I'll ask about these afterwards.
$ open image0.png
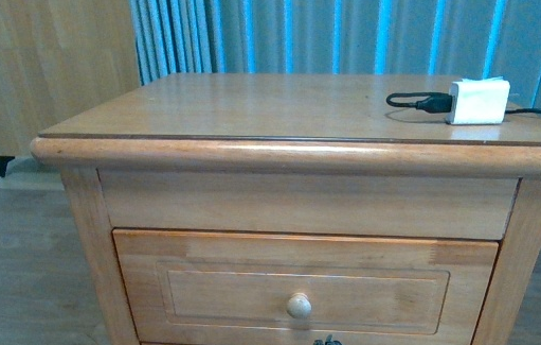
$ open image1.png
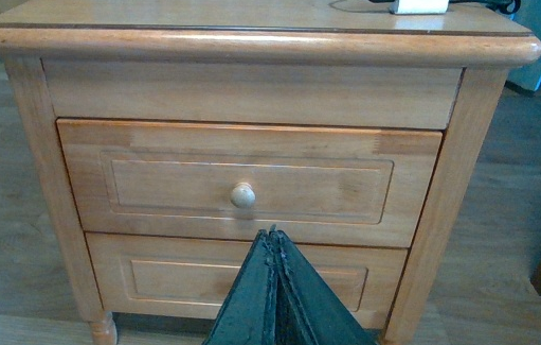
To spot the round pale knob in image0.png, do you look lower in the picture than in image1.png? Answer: yes
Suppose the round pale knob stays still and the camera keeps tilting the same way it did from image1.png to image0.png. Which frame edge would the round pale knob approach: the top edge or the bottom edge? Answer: the bottom edge
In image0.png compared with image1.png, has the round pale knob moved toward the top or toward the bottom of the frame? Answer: toward the bottom
